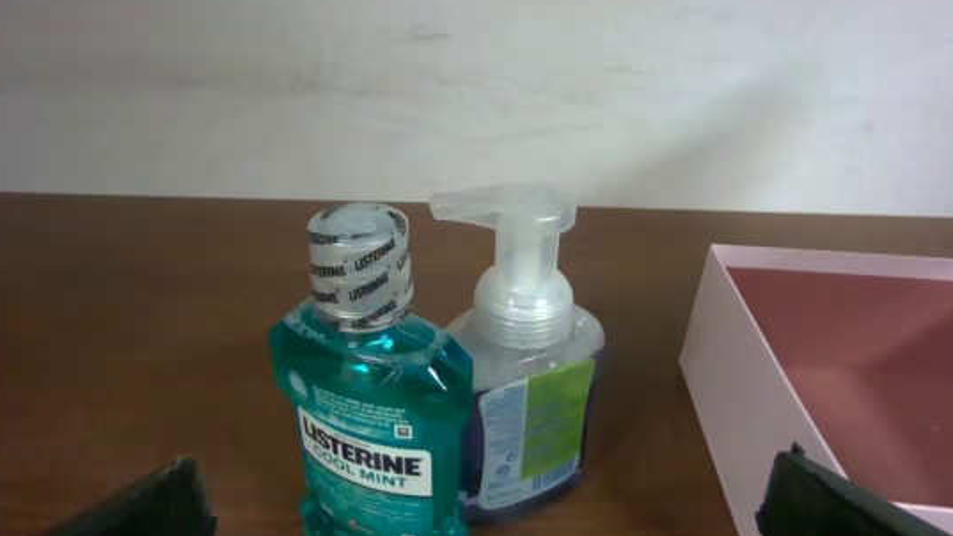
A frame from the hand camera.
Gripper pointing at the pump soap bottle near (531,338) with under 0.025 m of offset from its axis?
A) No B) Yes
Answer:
A) No
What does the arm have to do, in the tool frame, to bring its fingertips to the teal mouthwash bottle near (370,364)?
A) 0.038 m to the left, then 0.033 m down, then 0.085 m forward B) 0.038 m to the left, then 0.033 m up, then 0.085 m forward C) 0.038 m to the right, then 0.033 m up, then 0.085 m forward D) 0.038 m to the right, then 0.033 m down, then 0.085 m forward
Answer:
A) 0.038 m to the left, then 0.033 m down, then 0.085 m forward
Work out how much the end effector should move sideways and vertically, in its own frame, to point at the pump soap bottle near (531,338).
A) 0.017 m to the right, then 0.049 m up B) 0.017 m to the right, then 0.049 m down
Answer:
B) 0.017 m to the right, then 0.049 m down
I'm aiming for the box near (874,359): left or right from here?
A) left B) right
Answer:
B) right
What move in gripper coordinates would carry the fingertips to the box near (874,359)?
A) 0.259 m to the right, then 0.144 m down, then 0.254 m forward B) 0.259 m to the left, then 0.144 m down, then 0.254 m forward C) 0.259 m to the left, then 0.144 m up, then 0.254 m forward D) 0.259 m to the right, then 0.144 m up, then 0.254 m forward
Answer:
A) 0.259 m to the right, then 0.144 m down, then 0.254 m forward
